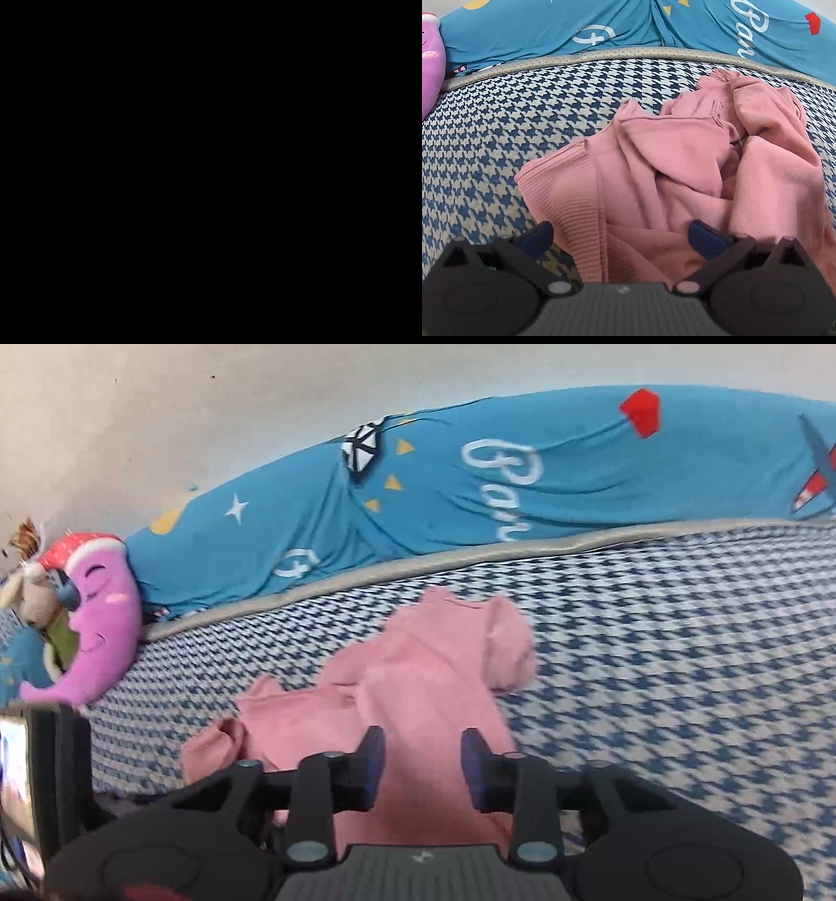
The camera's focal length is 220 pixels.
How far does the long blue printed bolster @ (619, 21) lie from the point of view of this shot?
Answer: 30 cm.
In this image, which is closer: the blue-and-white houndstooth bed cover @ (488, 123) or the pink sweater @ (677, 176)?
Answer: The pink sweater.
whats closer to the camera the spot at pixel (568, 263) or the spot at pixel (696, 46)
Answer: The spot at pixel (568, 263).
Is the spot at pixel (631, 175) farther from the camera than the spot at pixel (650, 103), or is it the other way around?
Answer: The spot at pixel (650, 103).
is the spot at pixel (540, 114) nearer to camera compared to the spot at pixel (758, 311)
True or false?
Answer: False.
